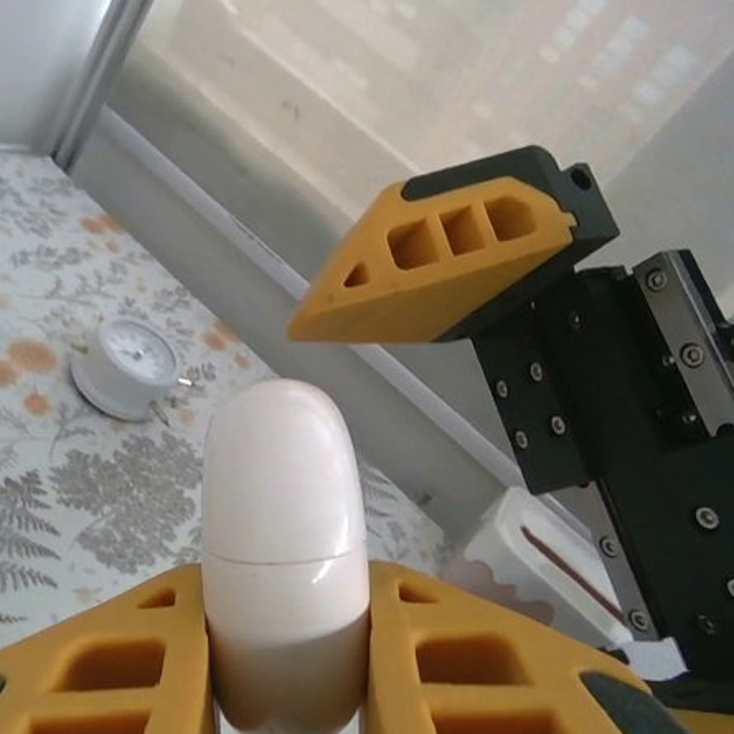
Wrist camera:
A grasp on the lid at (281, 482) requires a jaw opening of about 0.018 meters.
